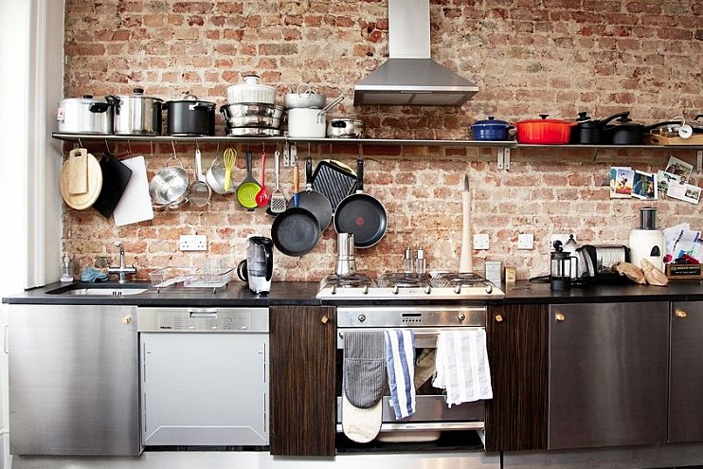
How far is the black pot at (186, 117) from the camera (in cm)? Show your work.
Endpoints: (163, 107), (216, 107)
Physical size ~ 29.2 cm
Size in pixels = 216 - 163 = 53 px
Focal length ~ 580 px
Depth = focal length * physical size / size in pixels = 580 * 29.2 / 53 = 319.5 cm
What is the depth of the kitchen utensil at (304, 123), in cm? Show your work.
Endpoints: (286, 124), (326, 124)
Physical size ~ 22.4 cm
Size in pixels = 326 - 286 = 40 px
Depth = focal length * physical size / size in pixels = 580 * 22.4 / 40 = 324.8 cm
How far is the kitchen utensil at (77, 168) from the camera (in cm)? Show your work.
Endpoints: (77, 148), (77, 195)
Physical size ~ 27.3 cm
Size in pixels = 195 - 148 = 47 px
Depth = focal length * physical size / size in pixels = 580 * 27.3 / 47 = 336.9 cm
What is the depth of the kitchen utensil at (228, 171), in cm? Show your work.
Endpoints: (230, 147), (230, 191)
Physical size ~ 26.1 cm
Size in pixels = 191 - 147 = 44 px
Depth = focal length * physical size / size in pixels = 580 * 26.1 / 44 = 344.0 cm
